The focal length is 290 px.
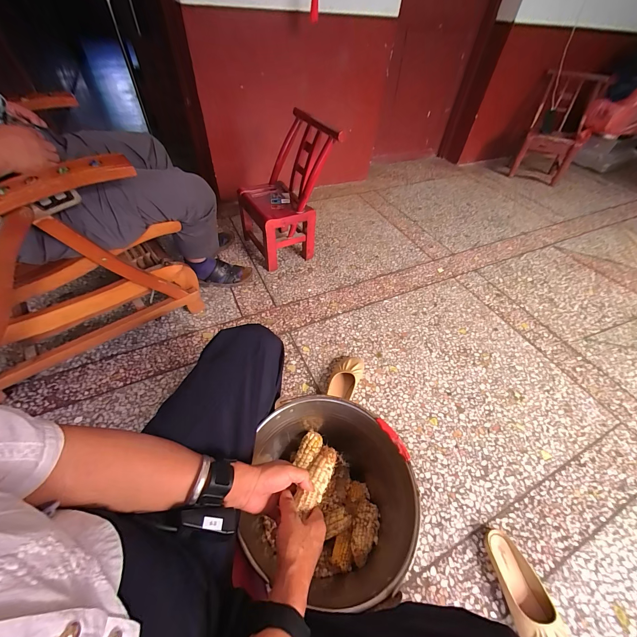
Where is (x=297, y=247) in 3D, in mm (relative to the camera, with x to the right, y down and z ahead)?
(-105, -359, 1467)

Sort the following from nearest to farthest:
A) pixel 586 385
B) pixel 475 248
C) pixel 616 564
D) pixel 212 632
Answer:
pixel 212 632, pixel 616 564, pixel 586 385, pixel 475 248

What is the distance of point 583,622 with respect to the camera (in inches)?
25.01

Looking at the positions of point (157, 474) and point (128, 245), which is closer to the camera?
point (157, 474)

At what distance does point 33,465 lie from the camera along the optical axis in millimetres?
274

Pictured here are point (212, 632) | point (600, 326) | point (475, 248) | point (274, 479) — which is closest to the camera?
point (212, 632)

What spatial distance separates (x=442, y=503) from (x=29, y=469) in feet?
2.829

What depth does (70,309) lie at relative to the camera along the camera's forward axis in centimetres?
82.6

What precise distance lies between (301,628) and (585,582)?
0.798 m

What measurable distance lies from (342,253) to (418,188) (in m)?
0.915

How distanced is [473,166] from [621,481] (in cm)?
213.0

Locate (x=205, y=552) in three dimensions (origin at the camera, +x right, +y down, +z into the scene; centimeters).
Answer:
(-14.0, 29.0, 35.8)

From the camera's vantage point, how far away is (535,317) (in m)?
1.246

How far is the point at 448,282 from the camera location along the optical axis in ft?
4.466

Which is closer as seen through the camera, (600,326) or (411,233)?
(600,326)

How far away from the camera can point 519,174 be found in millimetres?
2119

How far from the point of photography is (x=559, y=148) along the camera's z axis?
199.7cm

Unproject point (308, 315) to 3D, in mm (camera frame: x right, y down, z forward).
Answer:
(-43, -13, 1189)

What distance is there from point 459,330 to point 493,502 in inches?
23.73

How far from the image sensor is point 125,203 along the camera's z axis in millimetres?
747

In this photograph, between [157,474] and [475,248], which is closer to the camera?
[157,474]

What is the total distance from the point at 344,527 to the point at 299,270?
101.6 centimetres

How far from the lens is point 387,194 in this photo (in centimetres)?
188.1
